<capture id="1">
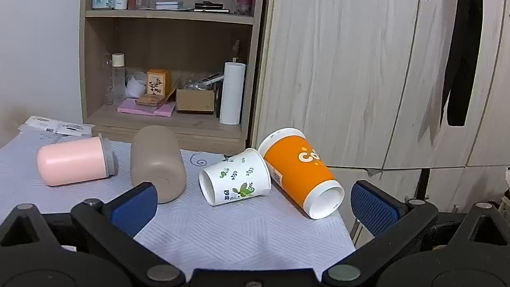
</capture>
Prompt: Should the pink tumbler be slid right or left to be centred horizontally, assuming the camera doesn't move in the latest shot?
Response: Right.

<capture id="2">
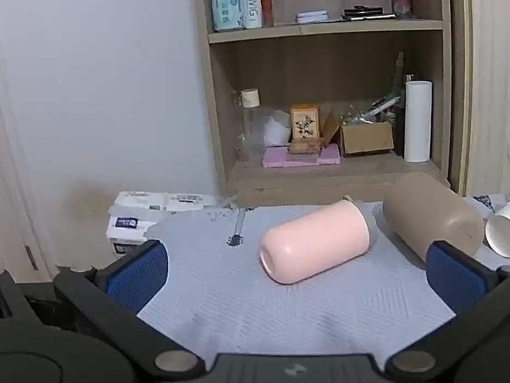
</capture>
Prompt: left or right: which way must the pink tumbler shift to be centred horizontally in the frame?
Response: Left.

